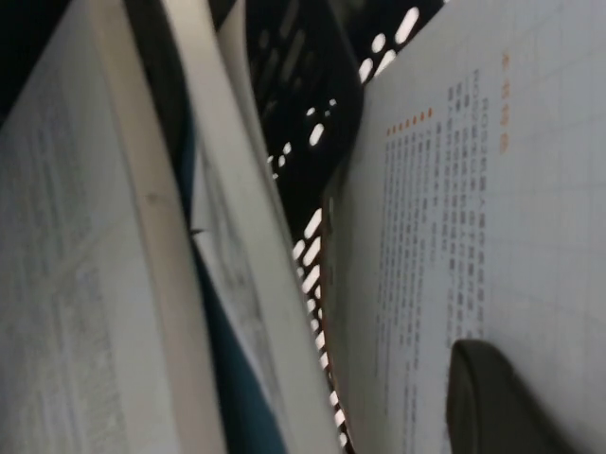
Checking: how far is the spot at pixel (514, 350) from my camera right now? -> 3.7 inches
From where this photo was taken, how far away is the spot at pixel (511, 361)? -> 3.7 inches
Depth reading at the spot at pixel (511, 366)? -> 4.0 inches
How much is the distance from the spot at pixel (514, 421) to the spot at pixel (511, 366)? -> 0.9 inches
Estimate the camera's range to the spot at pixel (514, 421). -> 3.1 inches
